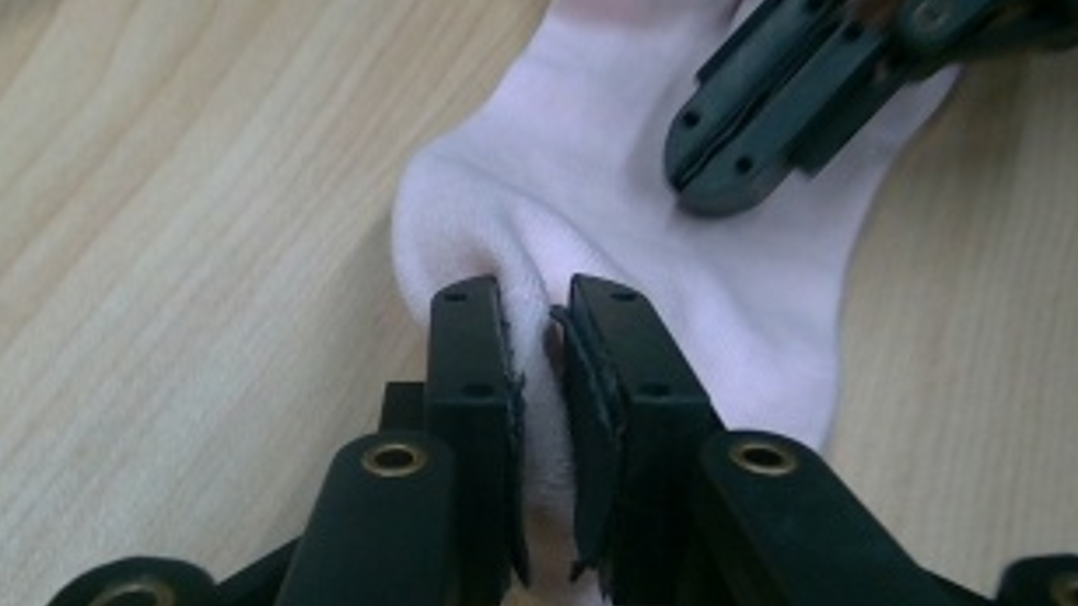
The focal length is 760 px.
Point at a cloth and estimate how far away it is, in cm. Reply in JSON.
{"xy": [533, 194], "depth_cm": 13.8}
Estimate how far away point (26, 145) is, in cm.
14.8
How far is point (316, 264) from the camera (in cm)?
14.3
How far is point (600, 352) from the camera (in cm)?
9.1
